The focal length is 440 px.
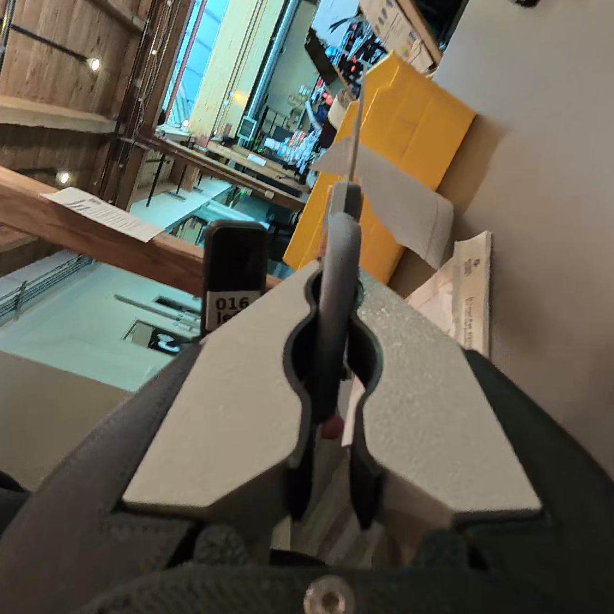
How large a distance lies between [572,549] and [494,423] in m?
0.02

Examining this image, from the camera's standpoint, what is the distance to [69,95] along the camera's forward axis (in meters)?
4.96

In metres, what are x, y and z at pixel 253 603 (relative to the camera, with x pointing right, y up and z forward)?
(-0.006, -0.034, 0.051)

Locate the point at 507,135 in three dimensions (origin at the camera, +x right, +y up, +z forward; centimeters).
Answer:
(16.8, 14.3, 34.9)

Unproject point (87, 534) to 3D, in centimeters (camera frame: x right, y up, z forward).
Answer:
(-2.9, -3.1, 6.3)

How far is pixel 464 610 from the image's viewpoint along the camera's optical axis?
0.05 meters

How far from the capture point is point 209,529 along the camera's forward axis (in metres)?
0.06

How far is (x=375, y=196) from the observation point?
1.165ft

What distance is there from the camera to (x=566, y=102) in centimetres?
28.5

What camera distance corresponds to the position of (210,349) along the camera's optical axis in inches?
3.76

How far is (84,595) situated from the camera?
5.6 centimetres

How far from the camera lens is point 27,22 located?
12.470 feet

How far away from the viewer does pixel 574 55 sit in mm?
296
